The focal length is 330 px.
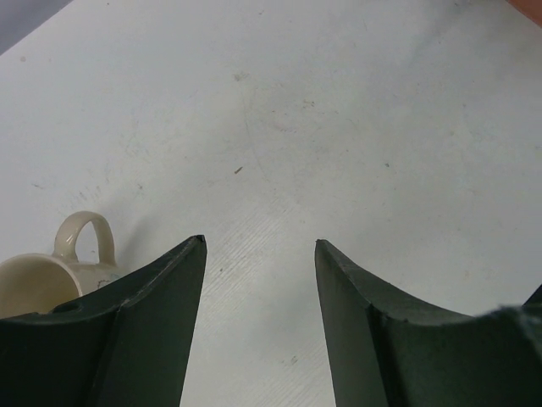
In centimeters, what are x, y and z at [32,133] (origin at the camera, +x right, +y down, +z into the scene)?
(-31.0, -9.7, 43.1)

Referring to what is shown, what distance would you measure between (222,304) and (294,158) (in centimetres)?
19.6

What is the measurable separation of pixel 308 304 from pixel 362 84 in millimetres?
287

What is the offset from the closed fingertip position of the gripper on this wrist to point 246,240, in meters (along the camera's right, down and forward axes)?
(-0.022, 0.022, 0.248)

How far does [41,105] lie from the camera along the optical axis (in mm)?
439

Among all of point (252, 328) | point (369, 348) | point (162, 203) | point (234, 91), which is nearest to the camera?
point (369, 348)

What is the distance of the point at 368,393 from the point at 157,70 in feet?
1.530

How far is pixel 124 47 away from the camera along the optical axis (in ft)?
1.485

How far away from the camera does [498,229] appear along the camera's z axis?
39.2 cm

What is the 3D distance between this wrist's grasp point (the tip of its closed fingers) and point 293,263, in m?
0.249

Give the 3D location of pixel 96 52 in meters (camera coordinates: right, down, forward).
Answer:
(-0.238, -0.212, 0.452)

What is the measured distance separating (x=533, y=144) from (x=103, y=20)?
594 mm

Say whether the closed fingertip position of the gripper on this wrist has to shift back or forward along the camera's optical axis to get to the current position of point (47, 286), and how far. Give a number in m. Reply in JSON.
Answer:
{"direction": "forward", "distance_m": 0.153}

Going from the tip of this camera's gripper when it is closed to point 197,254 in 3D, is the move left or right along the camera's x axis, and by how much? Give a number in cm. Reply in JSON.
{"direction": "left", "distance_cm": 2.5}

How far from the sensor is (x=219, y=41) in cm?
45.1

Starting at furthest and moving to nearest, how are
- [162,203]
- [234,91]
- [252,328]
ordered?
[234,91] > [162,203] > [252,328]

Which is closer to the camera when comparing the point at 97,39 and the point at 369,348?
the point at 369,348

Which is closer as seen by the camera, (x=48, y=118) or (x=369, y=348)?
(x=369, y=348)

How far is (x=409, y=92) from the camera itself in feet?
1.407

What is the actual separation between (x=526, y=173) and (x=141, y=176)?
0.477 meters

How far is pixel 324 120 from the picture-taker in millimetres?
425

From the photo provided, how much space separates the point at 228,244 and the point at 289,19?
1.043ft

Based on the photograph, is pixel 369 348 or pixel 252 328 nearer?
pixel 369 348

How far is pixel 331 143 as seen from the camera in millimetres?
418

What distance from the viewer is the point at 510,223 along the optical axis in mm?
393

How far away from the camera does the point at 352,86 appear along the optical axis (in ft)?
1.421

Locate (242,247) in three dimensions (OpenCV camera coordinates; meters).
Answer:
(-0.032, 0.047, 0.396)
